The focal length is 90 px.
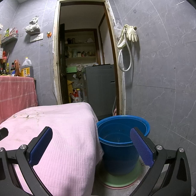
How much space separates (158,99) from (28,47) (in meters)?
1.421

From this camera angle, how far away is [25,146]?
0.056 meters

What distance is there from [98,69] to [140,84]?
684 millimetres

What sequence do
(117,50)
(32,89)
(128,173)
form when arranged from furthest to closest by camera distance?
(117,50) > (32,89) > (128,173)

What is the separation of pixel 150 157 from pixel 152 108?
0.812m

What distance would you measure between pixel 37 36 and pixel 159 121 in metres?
1.523

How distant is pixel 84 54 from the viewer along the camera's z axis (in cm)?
211.7

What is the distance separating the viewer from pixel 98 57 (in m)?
2.117

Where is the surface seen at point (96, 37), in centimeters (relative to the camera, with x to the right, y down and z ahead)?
(-2.0, -156.5, 202.7)

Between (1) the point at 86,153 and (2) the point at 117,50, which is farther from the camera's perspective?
(2) the point at 117,50

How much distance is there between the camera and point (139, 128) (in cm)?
45.2

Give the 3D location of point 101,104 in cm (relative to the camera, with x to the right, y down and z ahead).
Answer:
(5.0, 10.2, 141.7)

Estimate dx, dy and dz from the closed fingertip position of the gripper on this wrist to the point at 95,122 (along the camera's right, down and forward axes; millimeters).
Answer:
(0, 55, 220)

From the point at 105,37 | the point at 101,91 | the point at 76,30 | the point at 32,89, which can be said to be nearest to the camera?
the point at 32,89

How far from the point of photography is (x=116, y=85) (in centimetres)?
115.4

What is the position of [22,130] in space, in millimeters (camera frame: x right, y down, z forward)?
(-239, 104, 208)

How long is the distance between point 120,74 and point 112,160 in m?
0.909

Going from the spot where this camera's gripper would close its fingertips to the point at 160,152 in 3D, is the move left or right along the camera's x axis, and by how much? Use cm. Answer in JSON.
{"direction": "right", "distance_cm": 6.7}

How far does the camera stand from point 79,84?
6.316 ft

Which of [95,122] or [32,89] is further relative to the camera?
[32,89]

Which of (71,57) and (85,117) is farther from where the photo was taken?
(71,57)

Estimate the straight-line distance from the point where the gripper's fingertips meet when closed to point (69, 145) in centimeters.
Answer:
11.9

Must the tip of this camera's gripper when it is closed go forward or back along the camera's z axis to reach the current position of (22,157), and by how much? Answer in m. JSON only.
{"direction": "back", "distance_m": 0.086}

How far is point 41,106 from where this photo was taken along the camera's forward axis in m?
0.535

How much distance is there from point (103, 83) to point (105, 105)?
339 millimetres

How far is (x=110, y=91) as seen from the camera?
142.7 centimetres

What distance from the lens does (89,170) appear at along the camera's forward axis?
0.524ft
